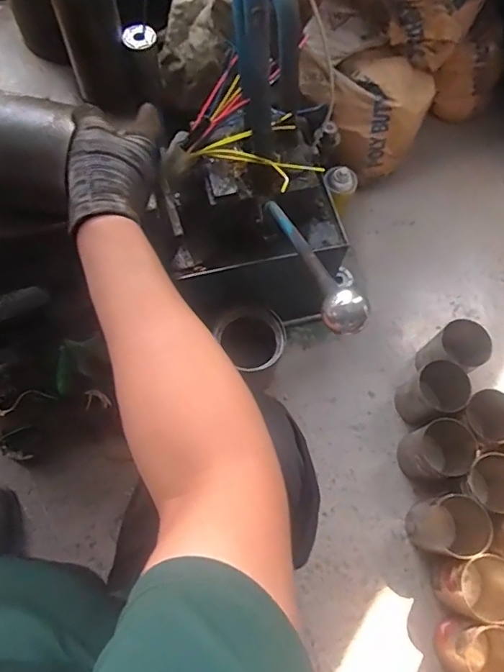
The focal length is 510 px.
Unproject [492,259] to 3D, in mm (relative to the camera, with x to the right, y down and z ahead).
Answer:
(520, -166, 1093)

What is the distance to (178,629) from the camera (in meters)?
0.224

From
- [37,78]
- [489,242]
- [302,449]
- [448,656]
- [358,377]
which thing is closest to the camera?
[302,449]

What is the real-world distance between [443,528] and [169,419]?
0.699m

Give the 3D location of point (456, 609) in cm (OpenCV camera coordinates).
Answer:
(32.6, 43.5, 80.6)

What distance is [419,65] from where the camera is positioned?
995mm

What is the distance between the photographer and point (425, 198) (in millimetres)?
1115

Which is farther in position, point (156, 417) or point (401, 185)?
point (401, 185)

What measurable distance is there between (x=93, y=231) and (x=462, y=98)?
41.31 inches

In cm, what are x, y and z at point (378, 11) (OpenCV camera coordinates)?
(24.0, -61.5, 96.0)

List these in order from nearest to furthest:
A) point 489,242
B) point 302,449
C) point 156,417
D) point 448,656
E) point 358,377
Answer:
point 156,417, point 302,449, point 448,656, point 358,377, point 489,242

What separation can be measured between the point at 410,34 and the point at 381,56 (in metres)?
0.062

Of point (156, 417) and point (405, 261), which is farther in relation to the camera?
point (405, 261)

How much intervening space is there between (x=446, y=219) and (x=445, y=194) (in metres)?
0.059

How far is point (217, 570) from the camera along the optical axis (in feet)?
0.849

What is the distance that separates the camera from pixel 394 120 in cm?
102.5

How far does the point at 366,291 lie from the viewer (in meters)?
1.029

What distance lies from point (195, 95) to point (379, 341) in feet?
1.845

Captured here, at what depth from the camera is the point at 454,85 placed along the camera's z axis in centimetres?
112.0

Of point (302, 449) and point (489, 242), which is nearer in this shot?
point (302, 449)

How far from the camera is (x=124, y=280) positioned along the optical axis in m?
0.395

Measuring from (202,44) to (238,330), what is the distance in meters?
0.495

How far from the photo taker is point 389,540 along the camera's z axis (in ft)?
2.928
